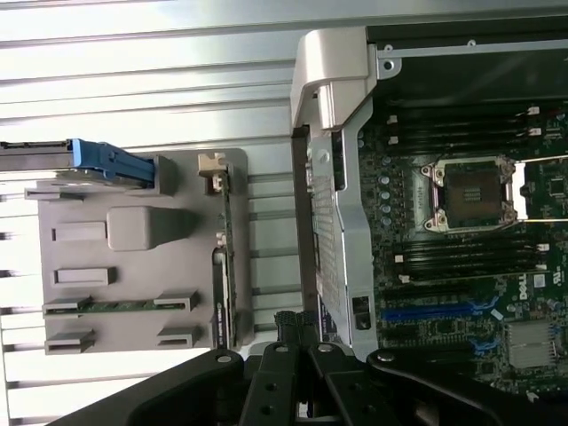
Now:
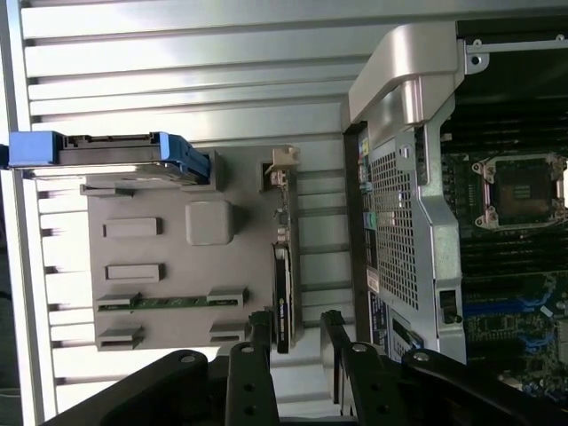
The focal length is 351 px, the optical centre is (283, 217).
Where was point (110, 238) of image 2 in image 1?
[60, 242]
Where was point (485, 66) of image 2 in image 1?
[398, 71]
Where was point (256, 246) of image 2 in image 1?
[207, 249]
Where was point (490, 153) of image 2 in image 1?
[439, 155]
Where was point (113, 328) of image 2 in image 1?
[64, 332]
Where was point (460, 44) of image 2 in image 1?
[371, 49]
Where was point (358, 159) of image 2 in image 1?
[305, 162]
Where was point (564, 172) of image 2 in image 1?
[513, 175]
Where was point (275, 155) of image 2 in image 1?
[201, 161]
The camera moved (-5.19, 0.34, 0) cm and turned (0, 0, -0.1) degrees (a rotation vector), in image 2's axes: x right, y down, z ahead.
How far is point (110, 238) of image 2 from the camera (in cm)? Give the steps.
In image 1: (60, 242)
Lens distortion: small
Corrected for the turn = (60, 242) rotated by (0, 0, 0.1) degrees = (60, 242)
Disparity in x = 60 − 110 = -50 px
Pixels from centre = 60 − 283 = -223 px
Depth = (focal length × move right − pixels from centre × move ahead) ÷ disparity = (351 × (-5.19) − (-223) × 0) ÷ (-50) = (-1821.69 − 0) ÷ (-50) = -1821.69 ÷ (-50) = 36.4 cm
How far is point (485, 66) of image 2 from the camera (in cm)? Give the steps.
In image 1: (398, 71)
Lens distortion: small
Corrected for the turn = (398, 71) rotated by (0, 0, 0.1) degrees = (398, 71)
Disparity in x = 398 − 485 = -87 px
Pixels from centre = 398 − 283 = 115 px
Depth = (focal length × move right − pixels from centre × move ahead) ÷ disparity = (351 × (-5.19) − 115 × 0) ÷ (-87) = (-1821.69 − 0) ÷ (-87) = -1821.69 ÷ (-87) = 20.9 cm
